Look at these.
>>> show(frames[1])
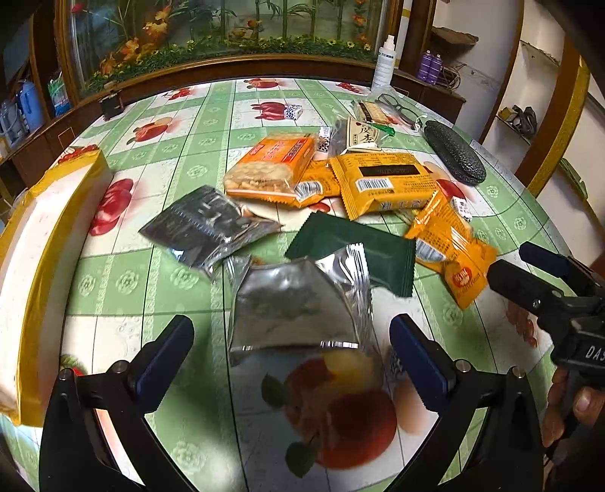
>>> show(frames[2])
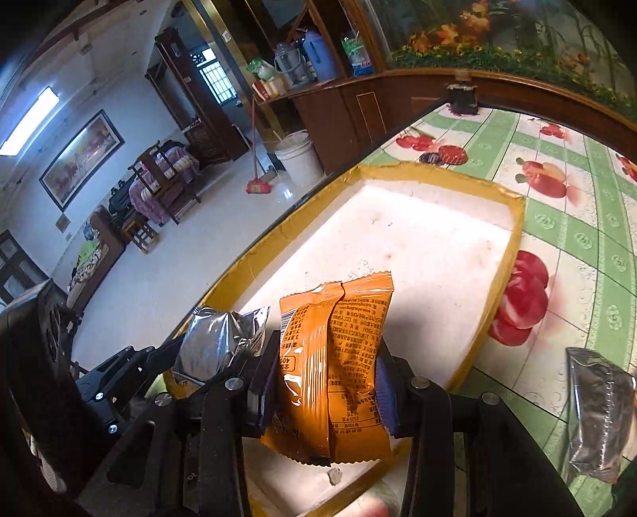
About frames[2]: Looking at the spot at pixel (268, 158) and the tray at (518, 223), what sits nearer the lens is the tray at (518, 223).
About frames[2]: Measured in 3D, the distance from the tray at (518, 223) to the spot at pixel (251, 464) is 10 inches.
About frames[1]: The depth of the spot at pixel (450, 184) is 10 inches.
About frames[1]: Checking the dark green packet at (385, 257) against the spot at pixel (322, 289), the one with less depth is the spot at pixel (322, 289).
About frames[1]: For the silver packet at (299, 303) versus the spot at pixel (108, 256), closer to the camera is the silver packet at (299, 303).
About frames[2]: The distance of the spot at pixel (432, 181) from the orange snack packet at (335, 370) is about 8 inches.
